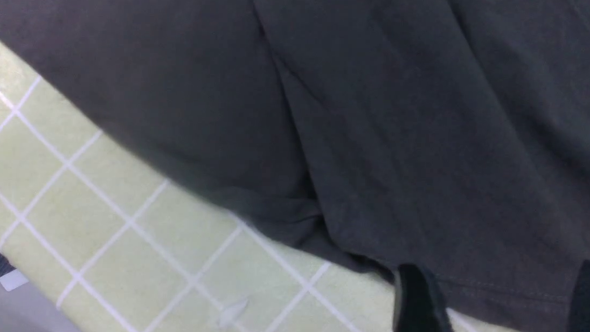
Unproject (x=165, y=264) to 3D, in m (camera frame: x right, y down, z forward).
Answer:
(-0.070, 0.054, 0.270)

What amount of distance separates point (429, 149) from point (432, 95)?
0.03 m

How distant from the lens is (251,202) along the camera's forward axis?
0.27m

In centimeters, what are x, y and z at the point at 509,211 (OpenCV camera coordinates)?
(11.1, 2.3, 24.7)

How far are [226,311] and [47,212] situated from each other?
118 millimetres

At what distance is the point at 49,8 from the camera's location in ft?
1.00

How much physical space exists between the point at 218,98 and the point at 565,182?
7.52 inches

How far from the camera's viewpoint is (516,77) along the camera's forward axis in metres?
0.26

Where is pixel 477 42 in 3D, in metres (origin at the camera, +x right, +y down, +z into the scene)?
(0.099, -0.067, 0.261)

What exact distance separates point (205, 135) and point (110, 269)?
0.09 m

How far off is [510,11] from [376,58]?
7.6 cm

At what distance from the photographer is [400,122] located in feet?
0.86

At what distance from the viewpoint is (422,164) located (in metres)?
0.26

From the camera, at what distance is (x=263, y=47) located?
0.28 meters

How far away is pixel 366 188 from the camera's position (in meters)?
0.26

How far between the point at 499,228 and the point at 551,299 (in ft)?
0.14

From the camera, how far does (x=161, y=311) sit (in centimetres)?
26.7

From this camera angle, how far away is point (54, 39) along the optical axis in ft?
0.99
